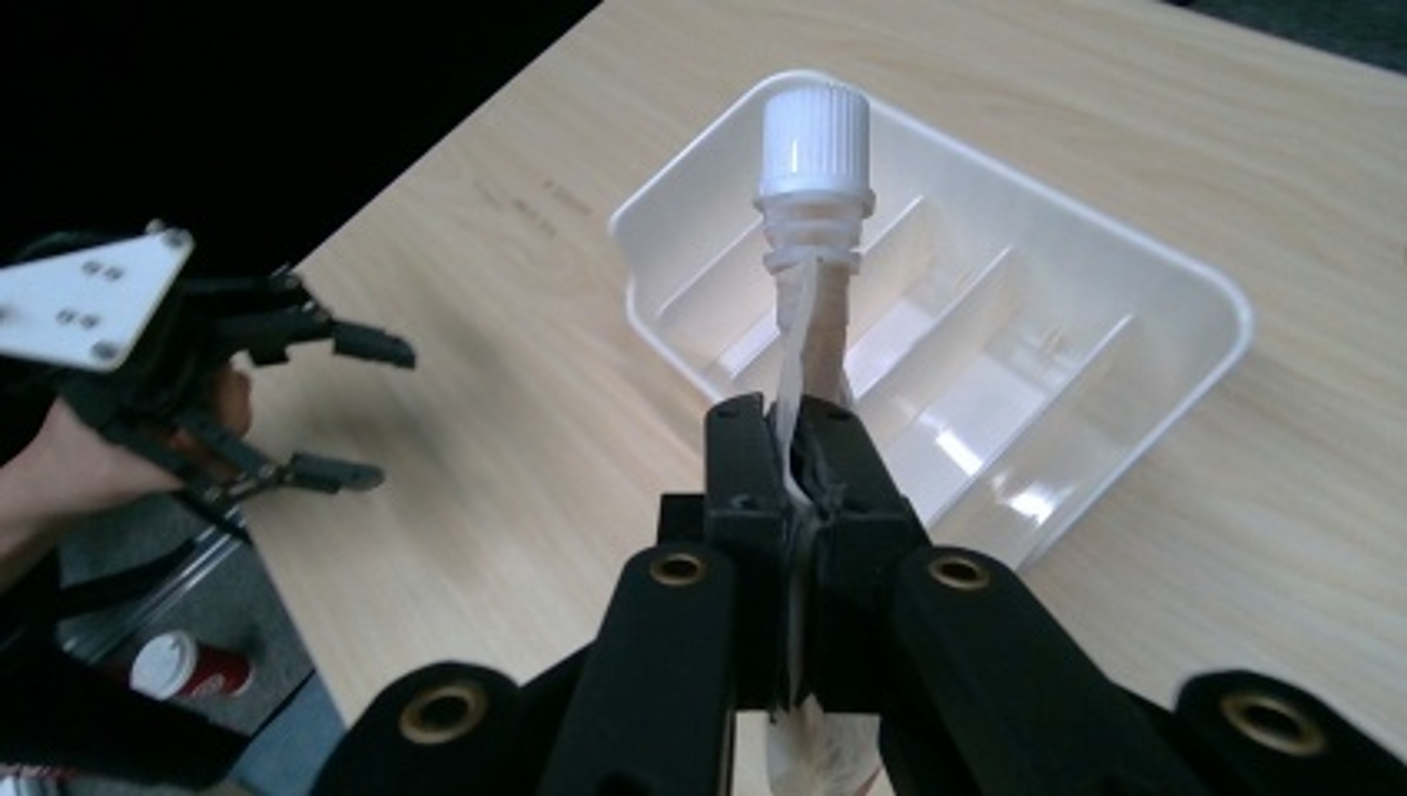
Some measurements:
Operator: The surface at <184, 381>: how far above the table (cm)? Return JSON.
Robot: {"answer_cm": 12.7}
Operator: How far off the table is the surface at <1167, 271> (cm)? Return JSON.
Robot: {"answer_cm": 8.7}
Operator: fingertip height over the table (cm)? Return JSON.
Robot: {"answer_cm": 23.1}
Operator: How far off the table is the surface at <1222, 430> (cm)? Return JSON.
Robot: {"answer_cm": 0.0}
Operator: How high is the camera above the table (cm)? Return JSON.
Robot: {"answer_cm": 33.3}
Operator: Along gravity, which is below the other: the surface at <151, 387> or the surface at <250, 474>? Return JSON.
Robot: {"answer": "surface at <250, 474>"}
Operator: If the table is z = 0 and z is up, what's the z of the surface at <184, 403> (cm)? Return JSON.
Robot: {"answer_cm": 12.2}
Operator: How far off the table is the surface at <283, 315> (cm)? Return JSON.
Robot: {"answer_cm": 11.0}
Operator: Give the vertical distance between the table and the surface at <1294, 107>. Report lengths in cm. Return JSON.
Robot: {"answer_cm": 0.0}
